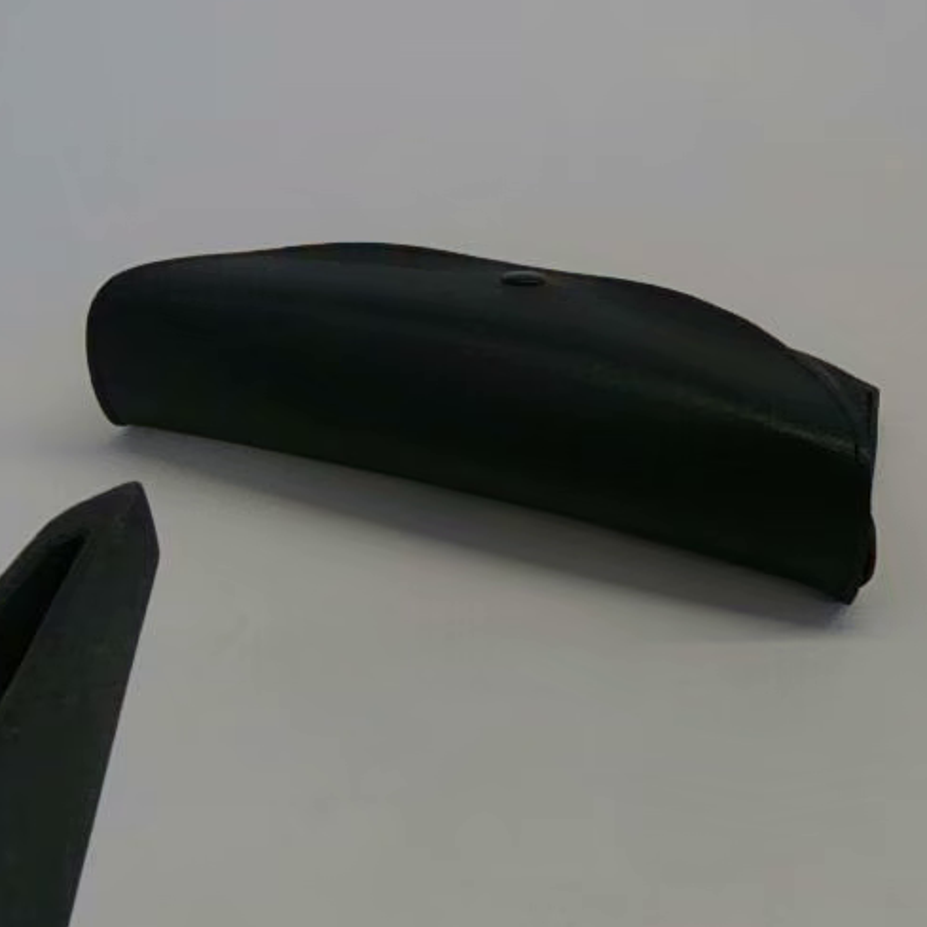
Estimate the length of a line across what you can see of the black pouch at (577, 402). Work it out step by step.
True size ≈ 17.4 cm
Edges: (102, 285), (875, 476)
Size in the image = √((875 − 102)² + (476 − 285)²) = 796 px
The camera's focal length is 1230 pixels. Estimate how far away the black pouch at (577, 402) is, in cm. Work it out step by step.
Distance from the camera = focal length × true size / size in the image = 1230 × 17.4 / 796 = 26.9 cm
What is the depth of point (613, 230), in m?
0.372
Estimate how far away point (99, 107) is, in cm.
45.4
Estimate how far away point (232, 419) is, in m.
0.278
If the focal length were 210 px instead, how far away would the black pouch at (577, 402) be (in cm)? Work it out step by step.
Distance from the camera = focal length × true size / size in the image = 210 × 17.4 / 796 = 4.6 cm
